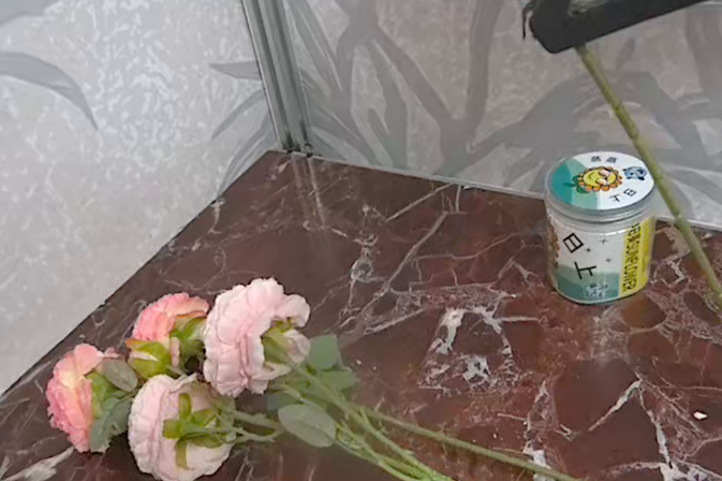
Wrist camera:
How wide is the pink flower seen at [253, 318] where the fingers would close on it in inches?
approx. 2.6 in
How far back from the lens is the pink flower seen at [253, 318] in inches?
approx. 18.8 in
